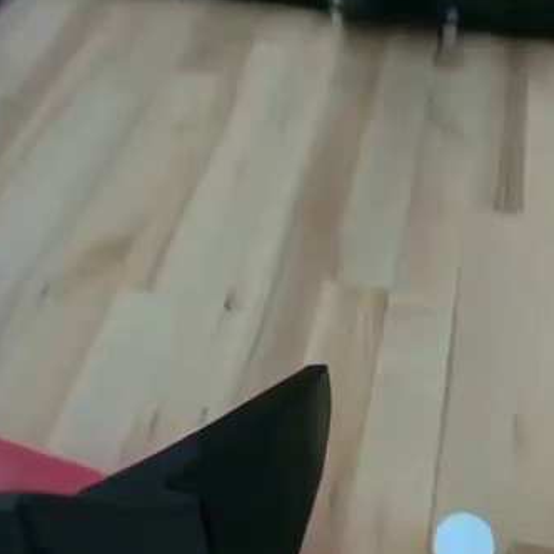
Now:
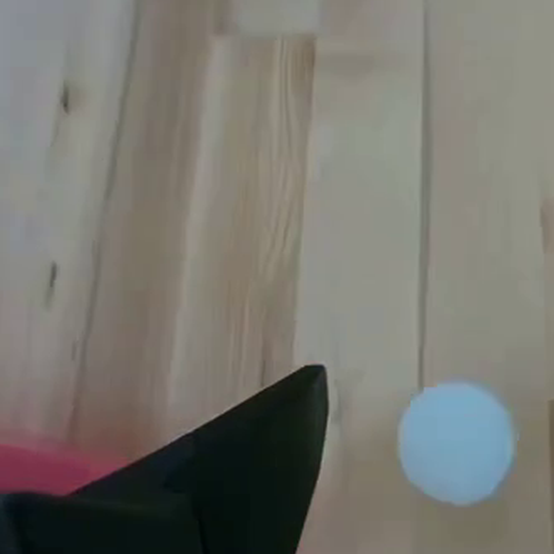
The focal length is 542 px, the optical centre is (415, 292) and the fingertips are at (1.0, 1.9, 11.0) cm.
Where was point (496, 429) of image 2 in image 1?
[487, 540]
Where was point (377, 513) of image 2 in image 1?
out of view
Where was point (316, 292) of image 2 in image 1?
[373, 450]
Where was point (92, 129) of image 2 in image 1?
[243, 326]
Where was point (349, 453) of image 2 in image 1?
out of view
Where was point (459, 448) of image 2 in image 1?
[470, 547]
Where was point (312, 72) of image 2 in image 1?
[384, 315]
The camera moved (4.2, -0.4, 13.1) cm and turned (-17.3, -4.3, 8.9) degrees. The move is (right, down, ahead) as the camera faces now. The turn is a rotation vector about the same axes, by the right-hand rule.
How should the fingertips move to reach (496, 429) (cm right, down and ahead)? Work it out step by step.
In image 1: (487, 540)
Lens distortion: small
With the camera's turn undone = (487, 540) rotated by (17.3, 4.3, -8.9) degrees = (544, 348)
Shift in y = 348 − 429 = -81 px
Pixels from centre = 348 − 292 = 56 px
Depth = (focal length × move down − pixels from centre × move ahead) ÷ shift = (542 × (-0.4) − 56 × 13.1) ÷ (-81) = (-216.8 − 733.6) ÷ (-81) = -950.4 ÷ (-81) = 11.7 cm
Right of the camera = (x − centre x) × depth ÷ focal length = (496 − 415) × 11.7 ÷ 542 = 1.7 cm
Down from the camera = (y − centre y) × depth ÷ focal length = (429 − 292) × 11.7 ÷ 542 = 3.0 cm
Offset = (right, down, depth) − fingertips = (1.7, 3.0, 11.7) − (1.0, 1.9, 11.0) = (0.7, 1.1, 0.7) cm
Would closing now pinch that exact spot? maybe
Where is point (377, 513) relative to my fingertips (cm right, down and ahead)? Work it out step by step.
In image 1: out of view, so can't triangulate
Depth by eye ≈ 17.3 cm
Right of the camera = (x − centre x) × depth ÷ focal length = (377 − 415) × 17.3 ÷ 542 = -1.2 cm
Down from the camera = (y − centre y) × depth ÷ focal length = (513 − 292) × 17.3 ÷ 542 = 7.1 cm
Offset = (right, down, depth) − fingertips = (-1.2, 7.1, 17.3) − (1.0, 1.9, 11.0) = (-2.2, 5.2, 6.3) cm
Would closing now pinch that exact spot? no
